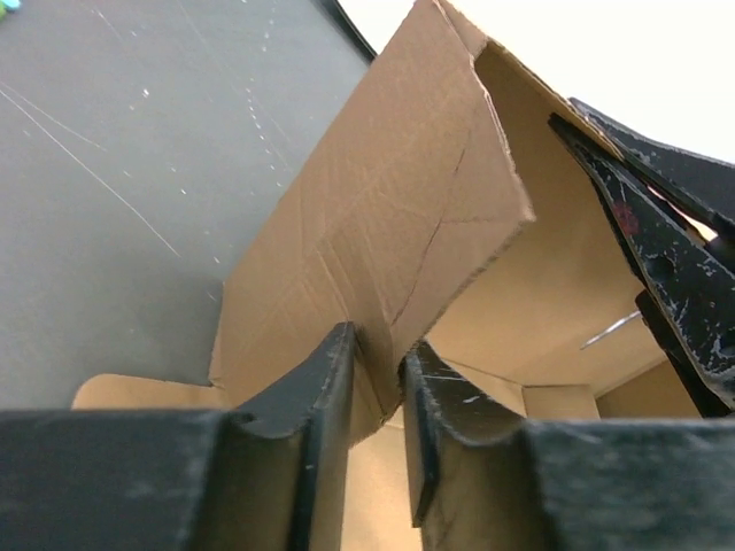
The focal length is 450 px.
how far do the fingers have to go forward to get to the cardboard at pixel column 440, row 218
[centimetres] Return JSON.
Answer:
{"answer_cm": 0.6}
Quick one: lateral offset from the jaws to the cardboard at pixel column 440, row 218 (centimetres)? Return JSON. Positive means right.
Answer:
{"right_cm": 1.7}
